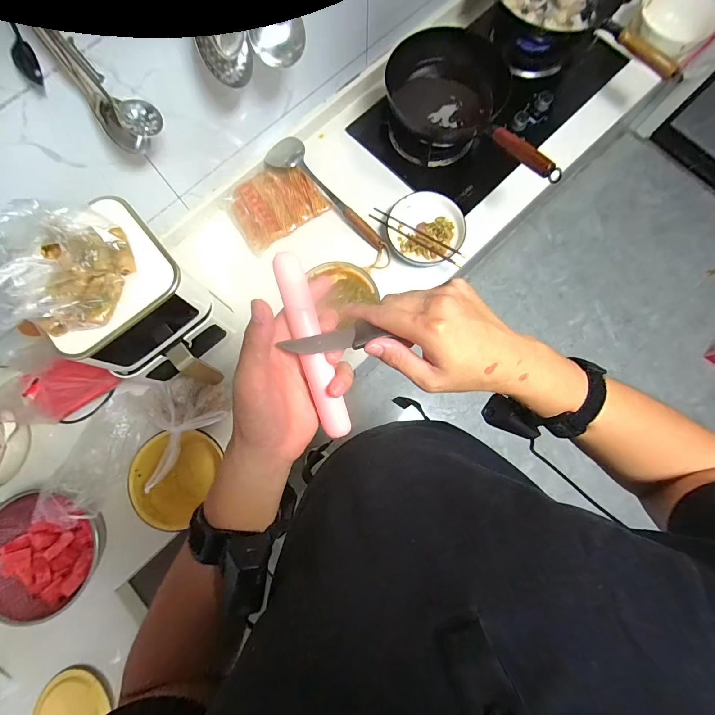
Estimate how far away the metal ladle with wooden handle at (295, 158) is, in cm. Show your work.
Opposite edges: (266, 154), (384, 243)
Actual size ≈ 36.8 cm
Size in pixels = sqrt((384 - 266)^2 + (243 - 154)^2) = 148 px
Focal length ≈ 340 px
Depth = focal length * actual size / size in pixels = 340 * 36.8 / 148 = 84.5 cm
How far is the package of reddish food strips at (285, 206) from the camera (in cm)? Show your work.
Opposite edges: (236, 227), (310, 180)
Actual size ≈ 22.6 cm
Size in pixels = sqrt((310 - 236)^2 + (227 - 180)^2) = 88 px
Depth = focal length * actual size / size in pixels = 340 * 22.6 / 88 = 87.3 cm
